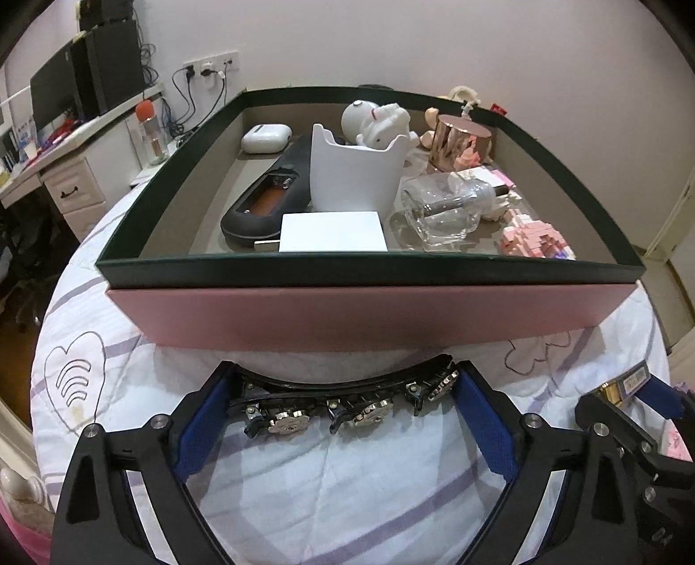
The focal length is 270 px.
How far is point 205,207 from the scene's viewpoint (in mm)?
163

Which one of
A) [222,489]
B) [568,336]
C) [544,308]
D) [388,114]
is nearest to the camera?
[222,489]

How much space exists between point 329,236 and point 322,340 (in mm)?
47

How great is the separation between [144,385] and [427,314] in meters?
0.13

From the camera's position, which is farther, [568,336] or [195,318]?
[568,336]

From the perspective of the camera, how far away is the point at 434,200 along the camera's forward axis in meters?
0.15

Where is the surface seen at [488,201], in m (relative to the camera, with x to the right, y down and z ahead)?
(0.088, -0.051, 0.150)

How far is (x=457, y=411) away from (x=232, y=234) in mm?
144

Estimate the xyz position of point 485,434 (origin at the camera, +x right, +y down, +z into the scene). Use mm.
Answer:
(47, 51, 74)

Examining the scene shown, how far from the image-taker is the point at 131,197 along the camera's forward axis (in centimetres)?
18.8

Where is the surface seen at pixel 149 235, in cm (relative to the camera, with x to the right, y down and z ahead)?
(-9.3, -2.3, 10.3)

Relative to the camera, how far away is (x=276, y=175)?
0.17 meters

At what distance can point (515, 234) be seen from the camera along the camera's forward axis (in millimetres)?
138

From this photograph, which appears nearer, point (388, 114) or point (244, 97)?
point (388, 114)

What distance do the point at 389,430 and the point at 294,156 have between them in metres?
0.19

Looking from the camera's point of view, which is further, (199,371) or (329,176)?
(329,176)

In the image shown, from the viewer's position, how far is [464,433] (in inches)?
3.77

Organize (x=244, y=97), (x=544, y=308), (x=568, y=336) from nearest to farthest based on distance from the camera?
(x=544, y=308), (x=568, y=336), (x=244, y=97)

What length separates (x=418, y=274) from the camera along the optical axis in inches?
3.15

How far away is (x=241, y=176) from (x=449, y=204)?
0.16 meters

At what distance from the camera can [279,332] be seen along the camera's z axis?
98mm

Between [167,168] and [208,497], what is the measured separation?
15.6 centimetres

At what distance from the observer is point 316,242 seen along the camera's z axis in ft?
0.40
